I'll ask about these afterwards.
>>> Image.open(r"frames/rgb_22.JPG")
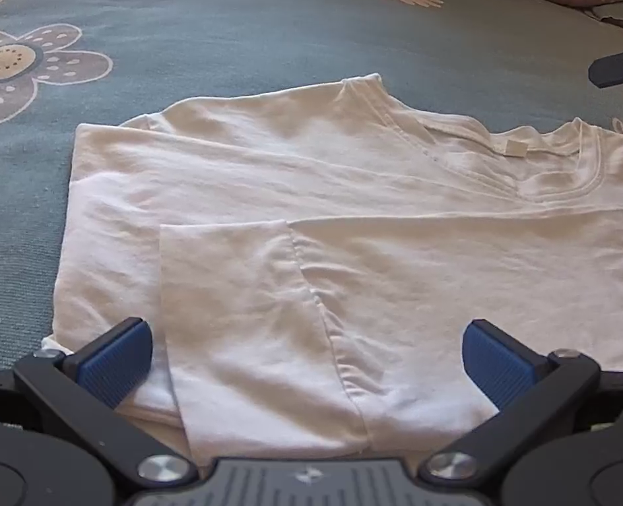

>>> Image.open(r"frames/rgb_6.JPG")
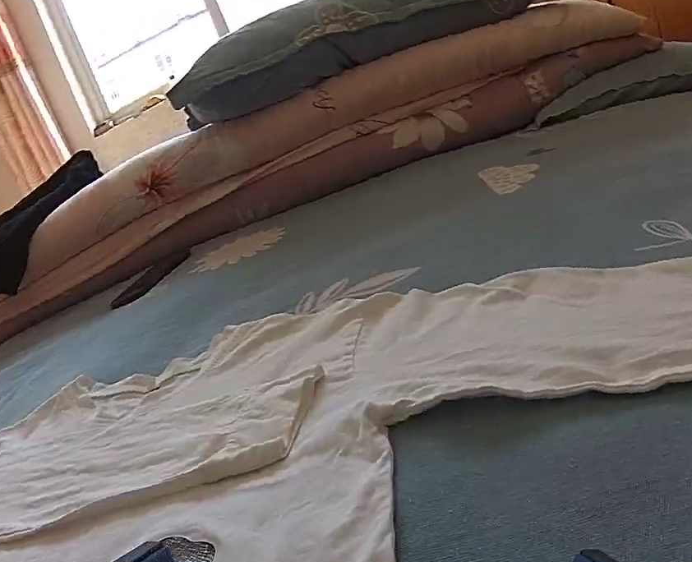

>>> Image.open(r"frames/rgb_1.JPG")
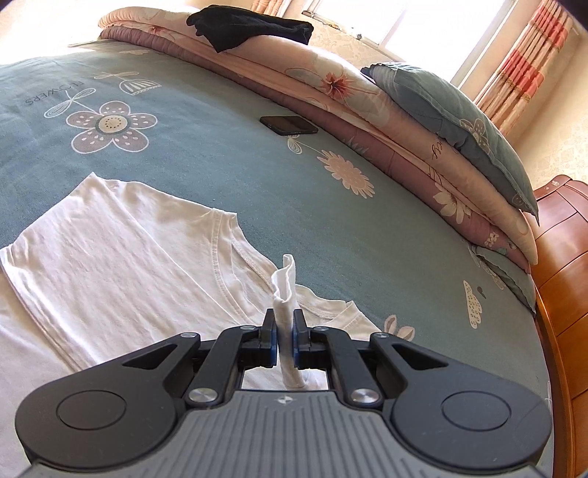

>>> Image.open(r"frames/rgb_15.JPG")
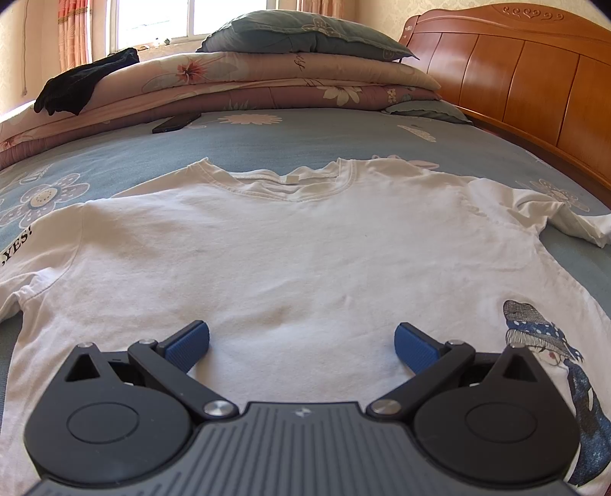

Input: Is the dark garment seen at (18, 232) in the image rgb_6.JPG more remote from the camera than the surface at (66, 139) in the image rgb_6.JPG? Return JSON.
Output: {"answer": false}
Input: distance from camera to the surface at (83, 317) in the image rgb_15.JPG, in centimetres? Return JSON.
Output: {"answer_cm": 13.5}
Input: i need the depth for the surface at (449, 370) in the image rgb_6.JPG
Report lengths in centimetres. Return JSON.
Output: {"answer_cm": 33.5}
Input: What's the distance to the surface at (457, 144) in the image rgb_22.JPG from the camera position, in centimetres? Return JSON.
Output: {"answer_cm": 28.7}
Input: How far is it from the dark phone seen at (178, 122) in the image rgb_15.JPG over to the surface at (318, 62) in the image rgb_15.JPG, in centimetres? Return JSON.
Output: {"answer_cm": 47.3}
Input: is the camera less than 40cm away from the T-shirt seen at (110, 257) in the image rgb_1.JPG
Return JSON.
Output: {"answer": true}
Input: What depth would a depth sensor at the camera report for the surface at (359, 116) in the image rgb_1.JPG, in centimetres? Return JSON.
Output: {"answer_cm": 66.4}
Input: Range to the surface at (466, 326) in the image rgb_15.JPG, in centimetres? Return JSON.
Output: {"answer_cm": 15.3}
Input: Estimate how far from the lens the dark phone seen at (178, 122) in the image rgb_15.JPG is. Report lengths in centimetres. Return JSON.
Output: {"answer_cm": 58.7}
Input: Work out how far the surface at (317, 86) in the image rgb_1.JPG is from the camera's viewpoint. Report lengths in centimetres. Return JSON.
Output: {"answer_cm": 64.7}
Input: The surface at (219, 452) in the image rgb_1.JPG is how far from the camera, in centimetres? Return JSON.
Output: {"answer_cm": 3.9}
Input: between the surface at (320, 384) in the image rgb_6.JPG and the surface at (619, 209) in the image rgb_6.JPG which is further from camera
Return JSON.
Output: {"answer": "surface at (619, 209) in the image rgb_6.JPG"}
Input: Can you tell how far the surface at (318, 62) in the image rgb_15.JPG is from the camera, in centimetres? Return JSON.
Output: {"answer_cm": 73.4}
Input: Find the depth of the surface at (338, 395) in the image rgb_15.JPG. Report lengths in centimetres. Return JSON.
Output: {"answer_cm": 12.0}
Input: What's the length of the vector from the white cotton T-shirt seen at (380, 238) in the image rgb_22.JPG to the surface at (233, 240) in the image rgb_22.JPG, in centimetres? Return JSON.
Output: {"answer_cm": 6.2}
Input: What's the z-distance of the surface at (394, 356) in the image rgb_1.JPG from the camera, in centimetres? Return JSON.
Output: {"answer_cm": 7.2}
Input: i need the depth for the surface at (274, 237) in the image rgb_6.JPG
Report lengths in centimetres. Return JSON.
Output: {"answer_cm": 88.2}
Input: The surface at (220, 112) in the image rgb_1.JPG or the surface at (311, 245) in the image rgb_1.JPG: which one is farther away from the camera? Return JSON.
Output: {"answer": "surface at (220, 112) in the image rgb_1.JPG"}
